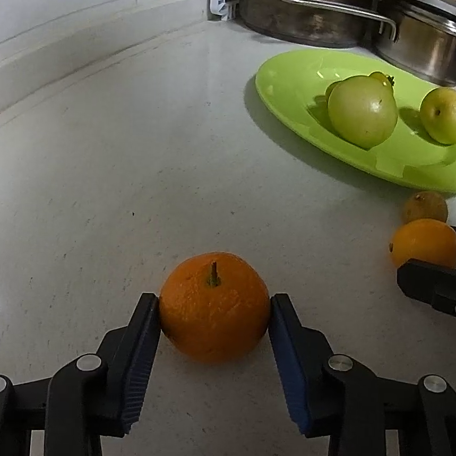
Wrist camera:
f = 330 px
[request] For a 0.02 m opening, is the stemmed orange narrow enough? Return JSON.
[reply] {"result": false}
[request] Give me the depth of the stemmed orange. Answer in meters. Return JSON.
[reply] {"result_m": 0.100}
